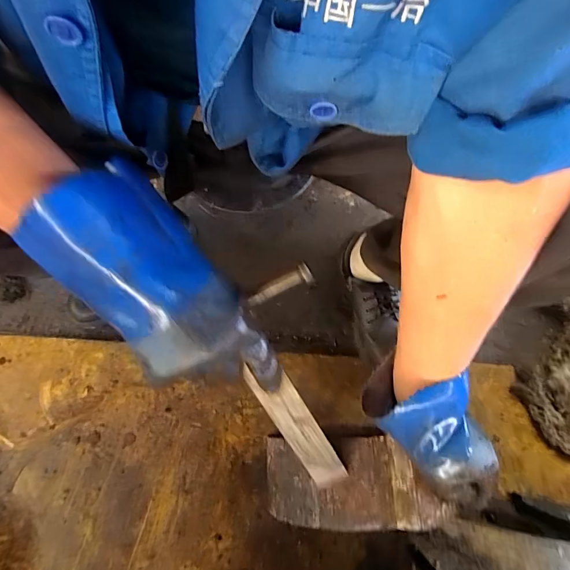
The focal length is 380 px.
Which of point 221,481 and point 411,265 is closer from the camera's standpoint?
point 411,265

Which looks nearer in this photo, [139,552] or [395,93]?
[395,93]

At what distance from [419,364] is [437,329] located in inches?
1.70

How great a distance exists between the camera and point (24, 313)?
721 mm

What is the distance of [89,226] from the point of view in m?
0.24

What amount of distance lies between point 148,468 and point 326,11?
0.65m

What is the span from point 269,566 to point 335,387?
27.5 cm

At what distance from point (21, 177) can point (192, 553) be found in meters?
0.57

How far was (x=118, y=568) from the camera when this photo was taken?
22.09 inches

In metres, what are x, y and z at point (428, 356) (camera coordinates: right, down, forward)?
(0.122, 0.061, 0.321)

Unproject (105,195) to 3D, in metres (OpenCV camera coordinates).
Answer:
(-0.120, -0.060, 0.253)

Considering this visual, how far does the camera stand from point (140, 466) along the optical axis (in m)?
0.61

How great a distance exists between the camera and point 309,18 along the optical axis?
0.642 ft

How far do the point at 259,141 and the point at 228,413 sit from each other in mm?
443

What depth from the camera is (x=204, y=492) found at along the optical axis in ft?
1.95

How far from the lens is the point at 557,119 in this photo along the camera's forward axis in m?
0.18

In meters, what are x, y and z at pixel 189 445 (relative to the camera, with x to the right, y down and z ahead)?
(-0.155, 0.261, 0.615)

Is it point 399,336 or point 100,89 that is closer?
point 100,89

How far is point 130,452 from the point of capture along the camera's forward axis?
61.7 cm

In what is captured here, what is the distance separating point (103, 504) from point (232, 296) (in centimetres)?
51.6

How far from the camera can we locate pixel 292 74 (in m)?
0.22

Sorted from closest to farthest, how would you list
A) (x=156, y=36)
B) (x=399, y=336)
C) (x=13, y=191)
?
(x=13, y=191) → (x=156, y=36) → (x=399, y=336)

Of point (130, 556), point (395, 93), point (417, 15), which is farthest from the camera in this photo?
point (130, 556)
